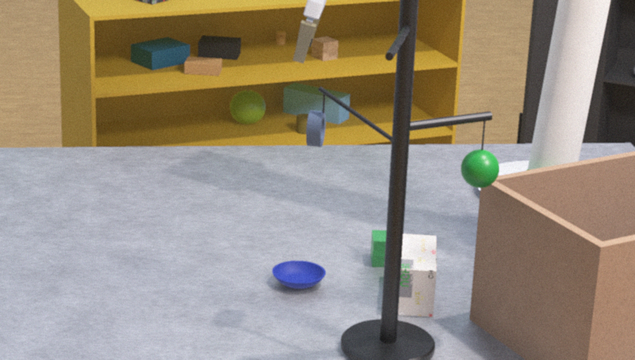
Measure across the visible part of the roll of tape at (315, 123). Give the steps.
Physical size ≈ 4.7 cm
Edge pixels: (314, 145), (317, 111)
Size in the image = √((317 - 314)² + (145 - 111)²) = 34 px
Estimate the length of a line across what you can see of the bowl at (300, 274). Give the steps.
Physical size ≈ 7.9 cm
Edge pixels: (273, 274), (325, 274)
Size in the image = 325 - 273 = 52 px
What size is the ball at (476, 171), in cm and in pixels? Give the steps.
Physical size ≈ 4.9 cm
Edge pixels: (467, 181), (492, 155)
Size in the image = √((492 - 467)² + (181 - 155)²) = 36 px
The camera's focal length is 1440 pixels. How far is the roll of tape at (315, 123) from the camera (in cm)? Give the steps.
Depth = focal length × physical size / size in the image = 1440 × 4.7 / 34 = 199.1 cm
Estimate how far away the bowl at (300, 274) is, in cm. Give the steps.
Depth = focal length × physical size / size in the image = 1440 × 7.9 / 52 = 218.8 cm
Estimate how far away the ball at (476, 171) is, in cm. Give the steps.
Depth = focal length × physical size / size in the image = 1440 × 4.9 / 36 = 196.0 cm
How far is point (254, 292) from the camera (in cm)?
215.8
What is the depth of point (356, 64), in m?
3.276
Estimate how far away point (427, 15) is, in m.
3.432
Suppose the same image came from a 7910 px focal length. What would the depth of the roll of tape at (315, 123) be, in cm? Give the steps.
Depth = focal length × physical size / size in the image = 7910 × 4.7 / 34 = 1093.4 cm
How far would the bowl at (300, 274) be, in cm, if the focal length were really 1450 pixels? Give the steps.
Depth = focal length × physical size / size in the image = 1450 × 7.9 / 52 = 220.3 cm
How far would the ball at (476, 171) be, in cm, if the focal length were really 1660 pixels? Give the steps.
Depth = focal length × physical size / size in the image = 1660 × 4.9 / 36 = 225.9 cm
